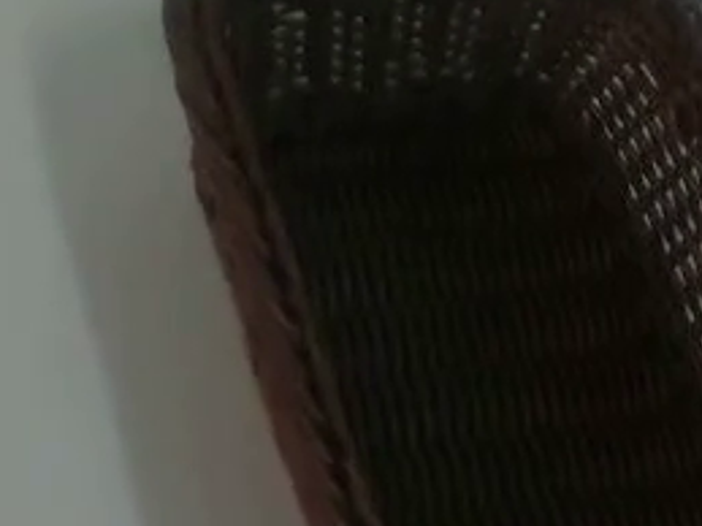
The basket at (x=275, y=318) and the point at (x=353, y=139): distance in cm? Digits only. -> 12.6
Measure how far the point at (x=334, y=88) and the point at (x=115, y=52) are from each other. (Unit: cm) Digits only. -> 8.1
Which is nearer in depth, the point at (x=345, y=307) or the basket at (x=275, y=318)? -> basket at (x=275, y=318)
